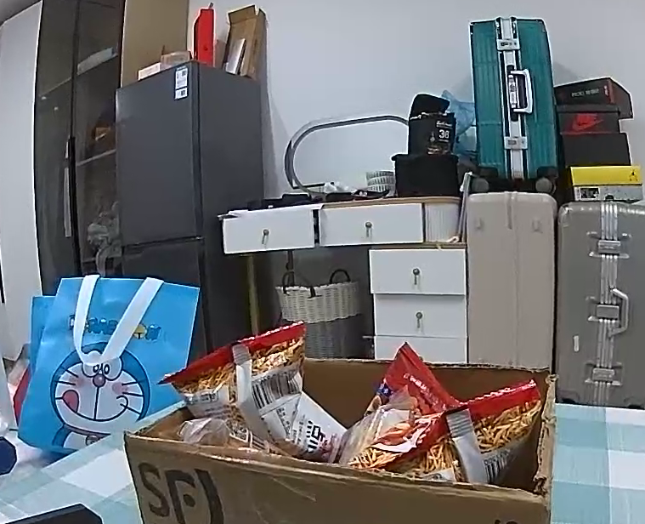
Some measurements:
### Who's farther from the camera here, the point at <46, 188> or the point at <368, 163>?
the point at <46, 188>

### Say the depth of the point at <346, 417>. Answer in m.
0.34 m

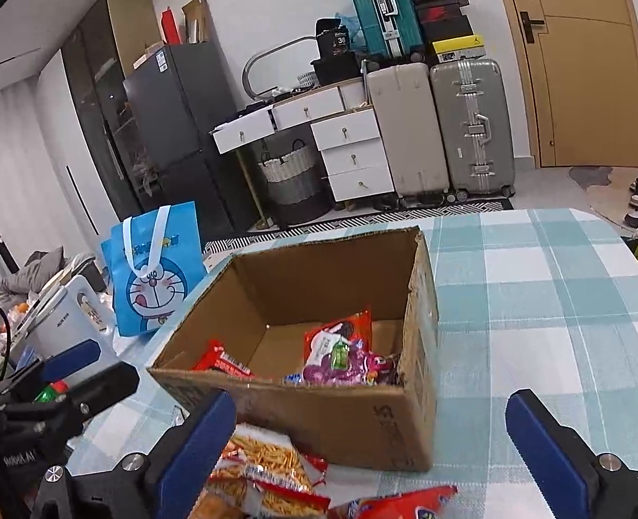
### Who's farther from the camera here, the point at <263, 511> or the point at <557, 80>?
the point at <557, 80>

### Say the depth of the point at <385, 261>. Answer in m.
0.28 m

